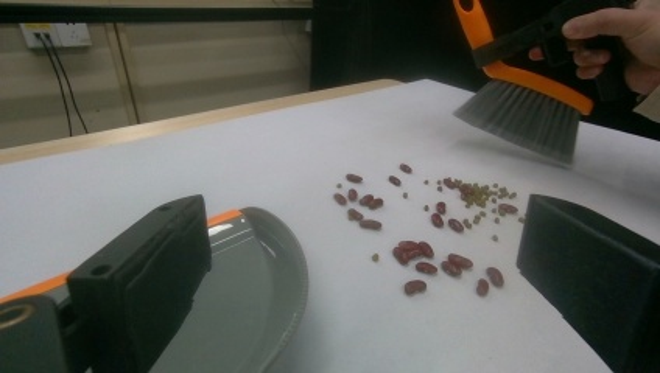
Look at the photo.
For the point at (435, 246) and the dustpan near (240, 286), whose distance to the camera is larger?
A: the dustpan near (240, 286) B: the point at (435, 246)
B: the point at (435, 246)
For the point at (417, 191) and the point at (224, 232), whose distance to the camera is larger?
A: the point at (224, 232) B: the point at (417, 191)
B: the point at (417, 191)
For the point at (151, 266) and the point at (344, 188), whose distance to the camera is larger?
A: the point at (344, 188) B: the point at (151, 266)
A: the point at (344, 188)
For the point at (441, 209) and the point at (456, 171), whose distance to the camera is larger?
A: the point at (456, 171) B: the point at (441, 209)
A: the point at (456, 171)
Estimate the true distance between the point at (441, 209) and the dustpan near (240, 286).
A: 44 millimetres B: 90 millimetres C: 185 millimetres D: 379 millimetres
C: 185 millimetres
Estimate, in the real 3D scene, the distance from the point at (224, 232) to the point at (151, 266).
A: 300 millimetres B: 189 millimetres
B: 189 millimetres
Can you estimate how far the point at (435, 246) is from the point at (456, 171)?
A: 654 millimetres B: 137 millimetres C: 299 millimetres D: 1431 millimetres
B: 137 millimetres
